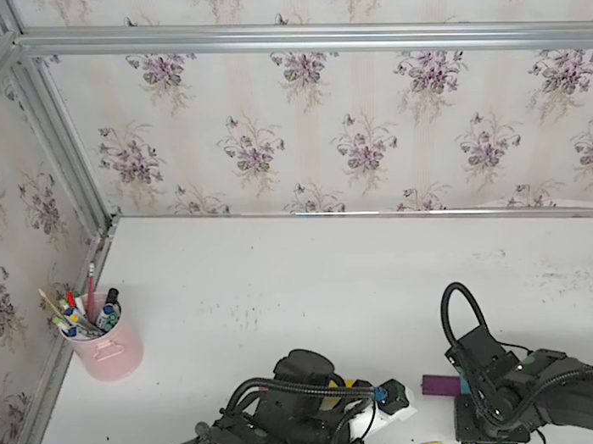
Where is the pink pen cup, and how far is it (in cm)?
(114, 355), 94.8 cm
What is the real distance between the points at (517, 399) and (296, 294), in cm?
53.9
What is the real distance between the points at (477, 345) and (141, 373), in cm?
57.3
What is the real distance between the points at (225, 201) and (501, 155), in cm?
55.5
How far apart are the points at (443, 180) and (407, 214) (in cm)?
10.2
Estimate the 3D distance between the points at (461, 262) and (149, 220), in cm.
63.1
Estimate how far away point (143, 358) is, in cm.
103.5
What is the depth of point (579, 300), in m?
1.110
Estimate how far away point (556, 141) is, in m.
1.175
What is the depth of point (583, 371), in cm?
61.6
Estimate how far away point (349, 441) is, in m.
0.753
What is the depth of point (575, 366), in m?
0.656
